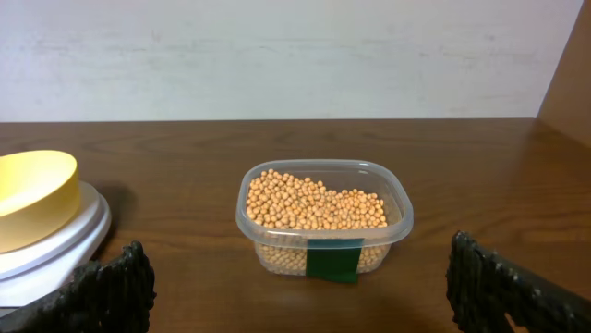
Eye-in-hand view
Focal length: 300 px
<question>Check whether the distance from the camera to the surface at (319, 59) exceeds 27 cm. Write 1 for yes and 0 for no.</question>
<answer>1</answer>
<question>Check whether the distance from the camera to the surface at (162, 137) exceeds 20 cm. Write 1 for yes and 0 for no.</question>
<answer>1</answer>
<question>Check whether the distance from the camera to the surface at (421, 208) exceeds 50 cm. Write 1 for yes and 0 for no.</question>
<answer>0</answer>
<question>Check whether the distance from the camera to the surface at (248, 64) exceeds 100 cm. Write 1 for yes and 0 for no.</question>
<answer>0</answer>
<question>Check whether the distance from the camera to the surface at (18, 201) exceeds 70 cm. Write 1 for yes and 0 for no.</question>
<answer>0</answer>
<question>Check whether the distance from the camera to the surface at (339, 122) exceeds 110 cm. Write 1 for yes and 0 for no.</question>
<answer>0</answer>
